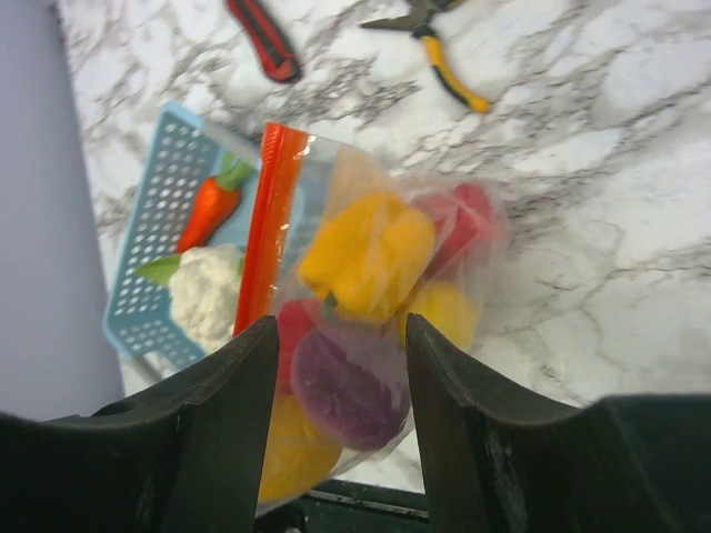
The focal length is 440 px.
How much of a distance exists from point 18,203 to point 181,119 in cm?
37.2

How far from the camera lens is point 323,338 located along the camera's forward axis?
230 mm

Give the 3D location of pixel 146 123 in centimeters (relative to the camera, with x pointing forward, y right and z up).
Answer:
(58.0, -28.5, 19.5)

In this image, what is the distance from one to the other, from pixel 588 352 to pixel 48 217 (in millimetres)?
746

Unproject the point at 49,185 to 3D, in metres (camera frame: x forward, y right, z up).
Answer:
(0.669, -0.480, 0.129)

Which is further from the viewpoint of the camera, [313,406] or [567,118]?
[567,118]

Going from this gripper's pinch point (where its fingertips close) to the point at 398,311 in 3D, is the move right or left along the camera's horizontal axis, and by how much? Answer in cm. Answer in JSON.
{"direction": "right", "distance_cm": 2.9}

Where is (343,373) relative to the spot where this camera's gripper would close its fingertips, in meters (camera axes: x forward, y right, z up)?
(0.077, -0.001, -0.035)

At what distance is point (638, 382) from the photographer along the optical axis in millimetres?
318

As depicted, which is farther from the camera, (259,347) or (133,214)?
(133,214)

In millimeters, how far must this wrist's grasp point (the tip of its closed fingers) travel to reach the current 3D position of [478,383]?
67

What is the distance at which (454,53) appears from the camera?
1.187ft

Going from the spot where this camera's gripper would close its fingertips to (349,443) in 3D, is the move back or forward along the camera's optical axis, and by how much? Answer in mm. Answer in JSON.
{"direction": "forward", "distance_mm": 71}

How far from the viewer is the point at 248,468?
0.349 ft

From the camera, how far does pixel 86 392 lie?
2.223ft

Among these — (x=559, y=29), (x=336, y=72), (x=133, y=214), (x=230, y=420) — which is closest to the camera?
(x=230, y=420)

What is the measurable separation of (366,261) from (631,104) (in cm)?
22.5

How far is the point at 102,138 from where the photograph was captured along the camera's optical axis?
635 millimetres

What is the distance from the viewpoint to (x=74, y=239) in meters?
0.69

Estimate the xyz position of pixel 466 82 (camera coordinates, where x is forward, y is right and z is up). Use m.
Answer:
(0.360, 0.089, 0.154)

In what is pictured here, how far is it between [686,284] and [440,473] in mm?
298

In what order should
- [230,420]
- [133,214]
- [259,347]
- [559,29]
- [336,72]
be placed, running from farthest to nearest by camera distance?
[133,214], [336,72], [559,29], [259,347], [230,420]

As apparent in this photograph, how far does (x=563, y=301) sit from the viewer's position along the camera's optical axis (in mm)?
339

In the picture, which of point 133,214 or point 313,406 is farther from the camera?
point 133,214

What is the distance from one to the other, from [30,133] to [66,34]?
16.1cm

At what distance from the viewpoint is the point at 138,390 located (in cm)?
65.4

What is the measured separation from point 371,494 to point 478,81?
0.41 meters
